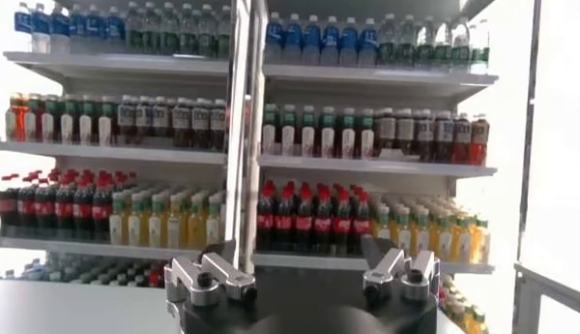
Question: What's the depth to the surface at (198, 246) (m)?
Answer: 1.178 meters

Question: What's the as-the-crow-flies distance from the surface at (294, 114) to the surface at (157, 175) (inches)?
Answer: 29.3 inches

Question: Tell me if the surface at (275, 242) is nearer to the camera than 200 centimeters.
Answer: yes

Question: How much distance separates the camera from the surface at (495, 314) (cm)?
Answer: 135.6 centimeters

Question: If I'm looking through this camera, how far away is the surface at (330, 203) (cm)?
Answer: 117.8 centimeters

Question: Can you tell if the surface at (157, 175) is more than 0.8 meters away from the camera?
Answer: yes

